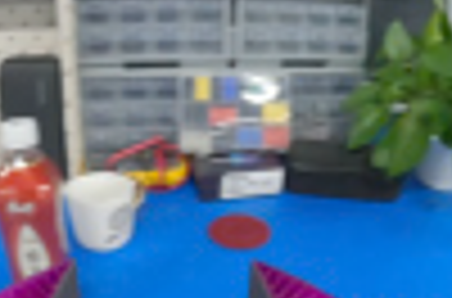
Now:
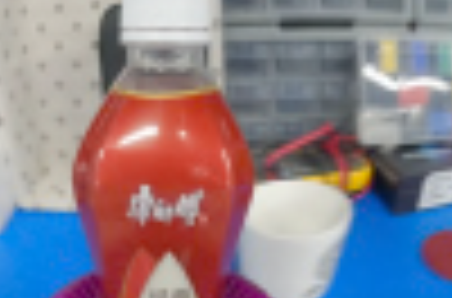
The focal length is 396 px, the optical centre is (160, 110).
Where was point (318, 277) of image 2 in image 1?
[113, 229]
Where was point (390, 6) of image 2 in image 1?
[212, 50]
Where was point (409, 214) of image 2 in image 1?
[213, 202]
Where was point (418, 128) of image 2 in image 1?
[226, 141]
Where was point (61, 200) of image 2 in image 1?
out of view
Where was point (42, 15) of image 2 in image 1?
out of view
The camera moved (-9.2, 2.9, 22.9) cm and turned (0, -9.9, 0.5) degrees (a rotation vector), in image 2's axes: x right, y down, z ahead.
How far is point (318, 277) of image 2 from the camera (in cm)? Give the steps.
Match in image 1: (113, 229)
Lens distortion: too large to triangulate
Estimated depth ≈ 25.8 cm
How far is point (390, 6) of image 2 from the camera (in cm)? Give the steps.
Match in image 1: (212, 50)
Lens distortion: too large to triangulate
Estimated depth ≈ 44.3 cm
